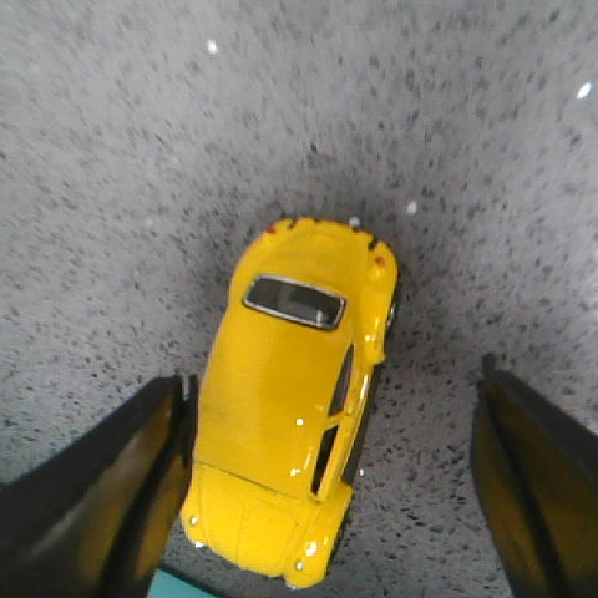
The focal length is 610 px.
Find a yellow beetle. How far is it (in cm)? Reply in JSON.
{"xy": [297, 351], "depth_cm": 15.3}
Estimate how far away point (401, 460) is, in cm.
18.5
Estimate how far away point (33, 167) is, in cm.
21.9
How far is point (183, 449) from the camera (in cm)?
11.0
